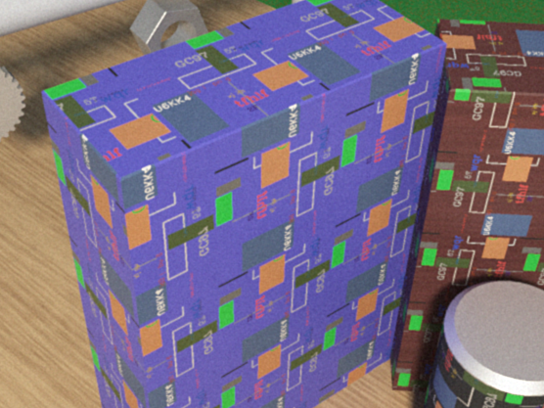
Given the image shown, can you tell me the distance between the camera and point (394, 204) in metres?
0.424

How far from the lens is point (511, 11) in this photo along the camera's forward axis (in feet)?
8.559

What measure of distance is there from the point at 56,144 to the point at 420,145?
0.168m

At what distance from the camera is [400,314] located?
1.599ft

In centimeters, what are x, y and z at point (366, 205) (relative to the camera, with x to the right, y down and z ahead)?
(4.5, 0.1, 40.9)

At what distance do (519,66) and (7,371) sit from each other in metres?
0.341

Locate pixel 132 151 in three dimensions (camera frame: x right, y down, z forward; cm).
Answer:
(-5.1, -1.9, 31.3)

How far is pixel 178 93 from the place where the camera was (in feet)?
1.114

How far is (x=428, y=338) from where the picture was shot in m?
0.475

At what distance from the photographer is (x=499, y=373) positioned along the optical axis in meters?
0.372

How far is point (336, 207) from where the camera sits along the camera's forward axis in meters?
0.394

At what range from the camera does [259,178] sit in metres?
0.348

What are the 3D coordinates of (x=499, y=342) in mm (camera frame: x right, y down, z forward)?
(102, 62, 384)

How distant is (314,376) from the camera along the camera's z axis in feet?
1.567
